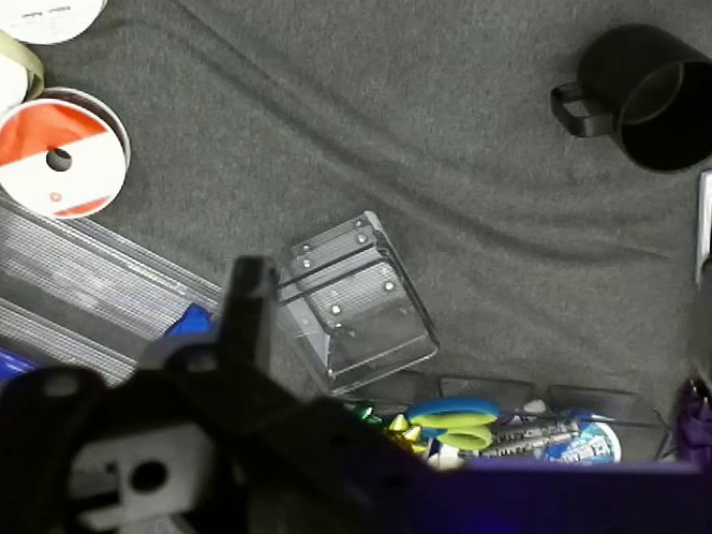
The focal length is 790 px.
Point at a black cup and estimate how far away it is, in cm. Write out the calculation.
Location: (657, 94)
Edges: (622, 150), (677, 40)
Apparent span = √((677 - 622)² + (150 - 40)²) = 123 px
True span ≈ 8.9 cm
Depth = focal length · true span / apparent span = 790 · 8.9 / 123 = 57.2 cm
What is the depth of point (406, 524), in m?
0.077
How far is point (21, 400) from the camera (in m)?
0.103
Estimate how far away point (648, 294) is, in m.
0.732
